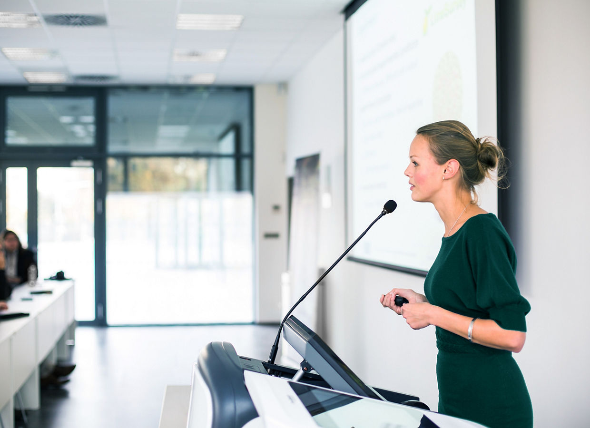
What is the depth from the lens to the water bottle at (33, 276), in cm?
580.5
